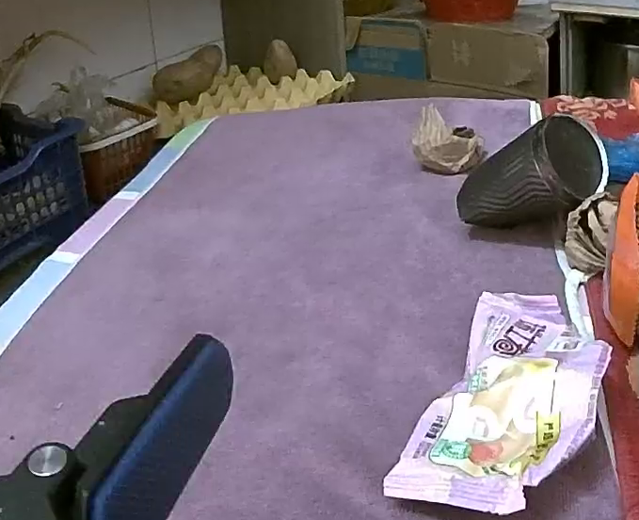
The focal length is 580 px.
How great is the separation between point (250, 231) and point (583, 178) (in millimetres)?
229

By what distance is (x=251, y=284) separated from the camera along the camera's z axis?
0.357 m

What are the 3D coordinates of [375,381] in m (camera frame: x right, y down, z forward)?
(0.024, 0.058, 0.271)

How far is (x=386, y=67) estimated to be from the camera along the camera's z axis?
920mm

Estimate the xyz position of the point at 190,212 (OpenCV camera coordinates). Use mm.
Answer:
(-104, -35, 457)

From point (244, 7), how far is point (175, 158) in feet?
1.852

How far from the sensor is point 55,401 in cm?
28.4

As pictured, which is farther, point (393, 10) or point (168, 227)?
point (393, 10)

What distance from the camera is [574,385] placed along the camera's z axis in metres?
0.196

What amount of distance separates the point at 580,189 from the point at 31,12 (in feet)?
2.494

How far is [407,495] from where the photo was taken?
19.3 centimetres

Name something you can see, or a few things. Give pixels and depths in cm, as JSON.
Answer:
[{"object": "dark ribbed paper cup", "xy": [532, 170], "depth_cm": 31.1}, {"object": "small brown crumpled paper", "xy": [443, 143], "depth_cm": 43.4}, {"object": "purple towel", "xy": [278, 294], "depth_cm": 34.4}]

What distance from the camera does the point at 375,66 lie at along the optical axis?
3.050 feet

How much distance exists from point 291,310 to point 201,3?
0.845 m

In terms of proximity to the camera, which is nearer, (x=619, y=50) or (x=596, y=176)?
(x=596, y=176)

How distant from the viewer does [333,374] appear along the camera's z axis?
280 mm

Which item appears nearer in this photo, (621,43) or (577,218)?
(577,218)

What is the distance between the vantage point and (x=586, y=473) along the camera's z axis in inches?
7.89
